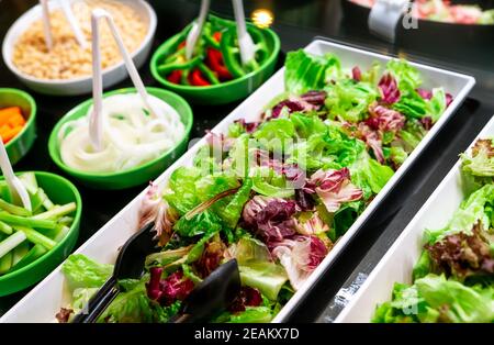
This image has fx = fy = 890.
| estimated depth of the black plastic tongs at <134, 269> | 77.5 centimeters |
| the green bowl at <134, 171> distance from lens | 88.1 centimeters |
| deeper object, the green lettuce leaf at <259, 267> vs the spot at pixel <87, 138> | the spot at pixel <87, 138> |
